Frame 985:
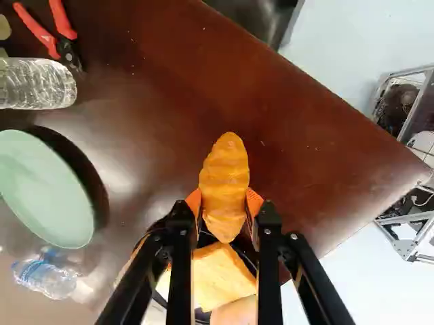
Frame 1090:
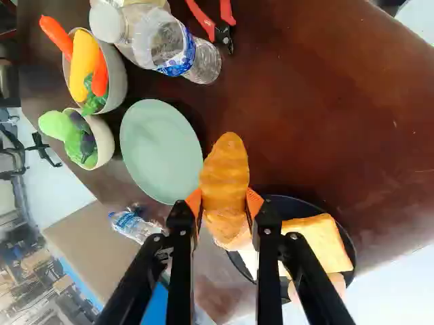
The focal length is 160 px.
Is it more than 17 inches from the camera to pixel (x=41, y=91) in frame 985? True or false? false
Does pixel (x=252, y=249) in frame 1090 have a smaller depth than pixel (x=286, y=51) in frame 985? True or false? true
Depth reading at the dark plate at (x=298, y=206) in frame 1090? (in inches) 11.4 inches
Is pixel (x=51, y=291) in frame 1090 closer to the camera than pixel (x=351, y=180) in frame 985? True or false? false
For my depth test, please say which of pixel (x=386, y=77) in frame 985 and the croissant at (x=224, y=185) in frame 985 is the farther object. pixel (x=386, y=77) in frame 985
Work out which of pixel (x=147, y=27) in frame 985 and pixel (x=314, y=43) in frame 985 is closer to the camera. pixel (x=147, y=27) in frame 985
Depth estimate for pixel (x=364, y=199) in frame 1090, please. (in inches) 9.9 inches
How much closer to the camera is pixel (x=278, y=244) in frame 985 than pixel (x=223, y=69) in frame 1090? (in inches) 6.3 inches
